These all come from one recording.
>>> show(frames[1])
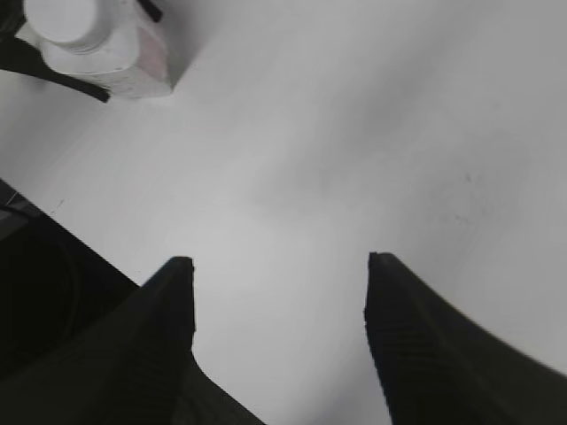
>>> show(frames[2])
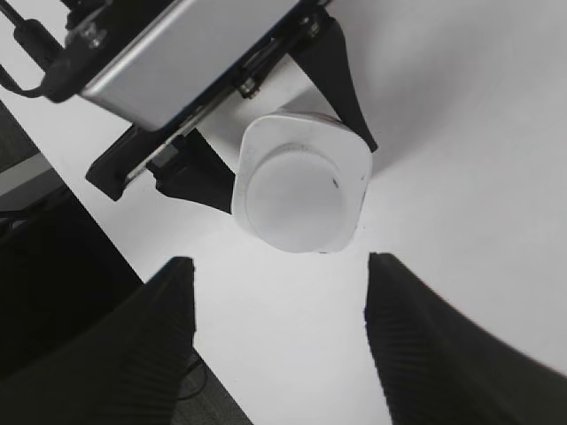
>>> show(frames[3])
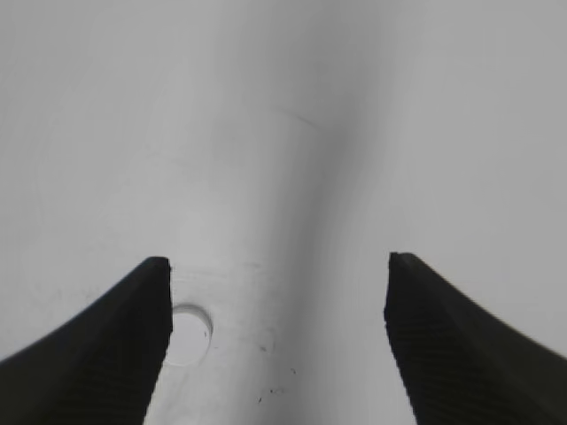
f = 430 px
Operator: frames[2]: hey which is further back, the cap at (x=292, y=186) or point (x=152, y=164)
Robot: point (x=152, y=164)
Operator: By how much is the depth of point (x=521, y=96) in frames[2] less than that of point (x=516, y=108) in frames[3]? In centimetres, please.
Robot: 7 centimeters
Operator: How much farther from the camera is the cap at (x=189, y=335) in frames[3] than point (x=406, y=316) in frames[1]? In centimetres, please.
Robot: 23 centimeters
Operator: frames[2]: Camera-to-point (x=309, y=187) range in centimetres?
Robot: 17 centimeters
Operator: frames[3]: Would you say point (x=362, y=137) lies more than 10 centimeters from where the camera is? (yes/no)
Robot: yes
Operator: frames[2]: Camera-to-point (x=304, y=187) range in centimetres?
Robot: 17 centimeters
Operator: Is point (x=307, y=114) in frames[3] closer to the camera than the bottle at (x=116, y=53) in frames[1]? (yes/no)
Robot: no
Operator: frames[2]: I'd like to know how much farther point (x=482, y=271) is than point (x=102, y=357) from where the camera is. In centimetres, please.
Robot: 21 centimeters
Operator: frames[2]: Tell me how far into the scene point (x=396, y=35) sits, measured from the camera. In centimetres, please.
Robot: 26 centimeters
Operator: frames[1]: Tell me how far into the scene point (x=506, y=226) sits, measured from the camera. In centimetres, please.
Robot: 35 centimeters
